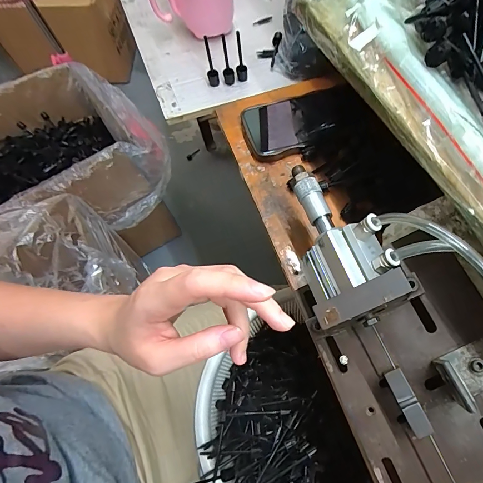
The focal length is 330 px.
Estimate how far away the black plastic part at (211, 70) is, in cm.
42.5
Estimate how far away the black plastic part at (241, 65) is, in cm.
43.1
